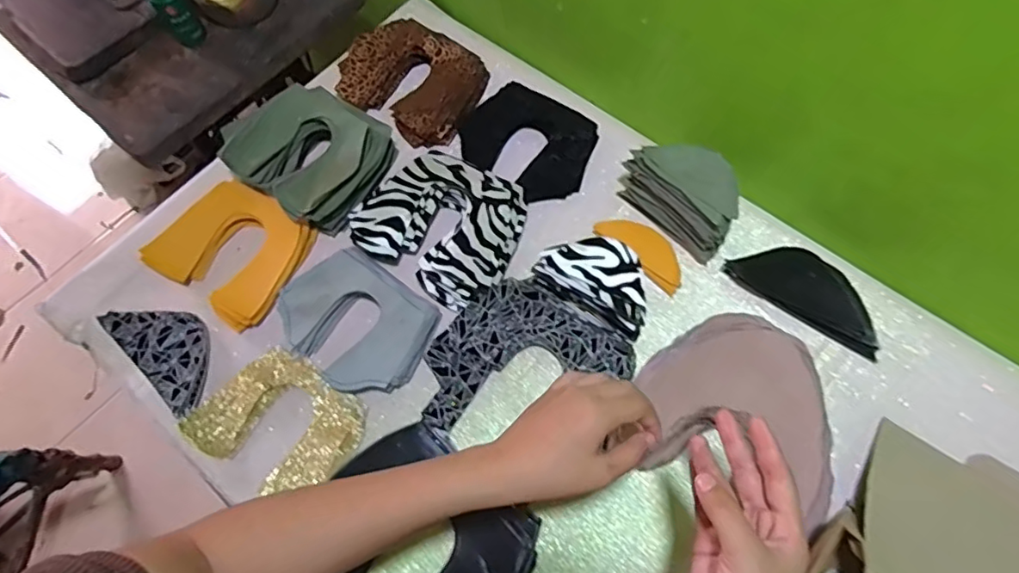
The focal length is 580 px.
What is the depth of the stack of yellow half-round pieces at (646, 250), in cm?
64.3
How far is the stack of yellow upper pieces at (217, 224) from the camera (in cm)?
65.9
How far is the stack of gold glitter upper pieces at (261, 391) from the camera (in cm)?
58.5
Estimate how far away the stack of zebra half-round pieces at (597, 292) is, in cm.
59.1
